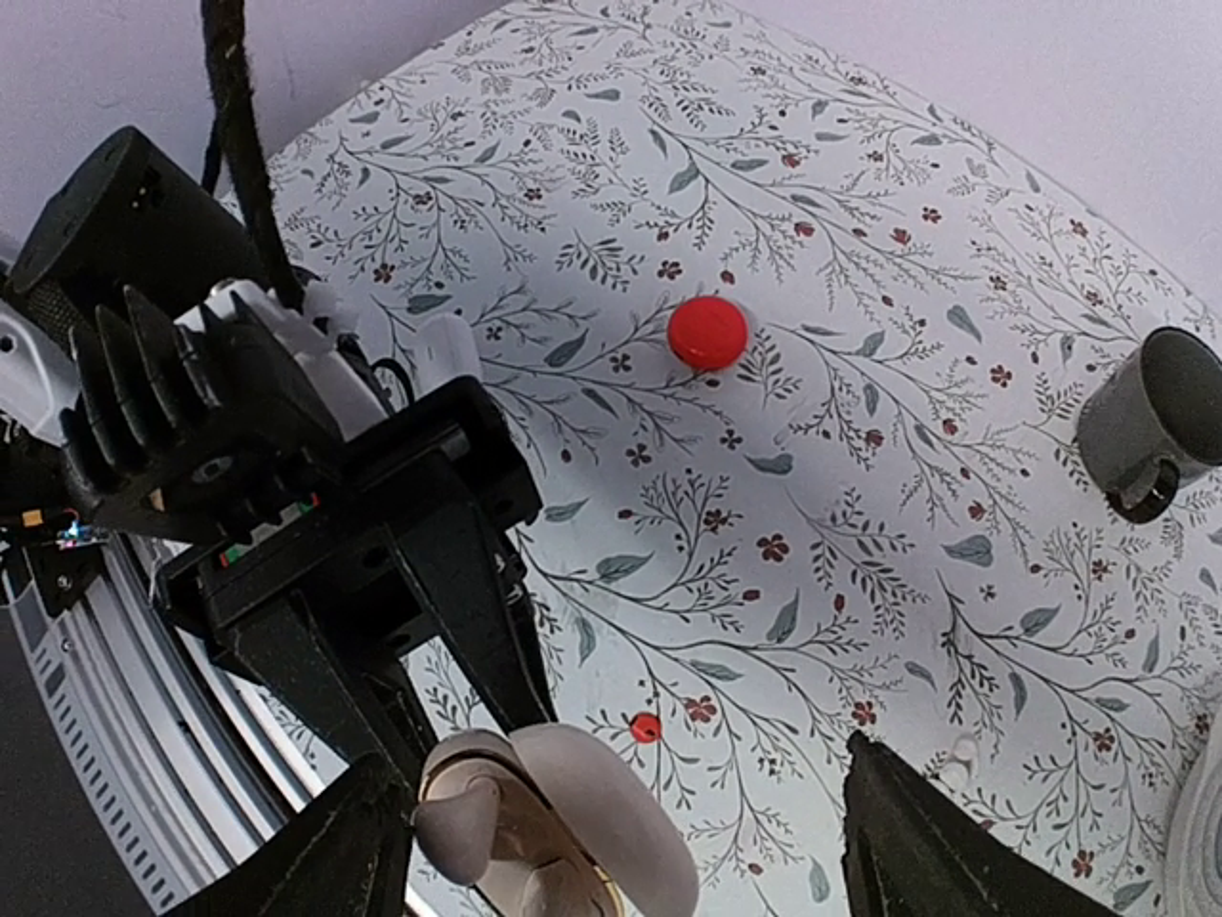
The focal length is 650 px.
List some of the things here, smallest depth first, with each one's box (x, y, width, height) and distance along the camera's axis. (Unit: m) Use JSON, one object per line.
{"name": "small white object", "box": [178, 281, 208, 160], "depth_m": 0.114}
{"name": "dark gray mug", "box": [1077, 327, 145, 196], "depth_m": 0.271}
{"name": "small white object", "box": [951, 736, 29, 28], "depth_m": 0.291}
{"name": "red round object", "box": [630, 713, 33, 30], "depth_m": 0.314}
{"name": "red round object", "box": [668, 296, 82, 75], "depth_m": 0.383}

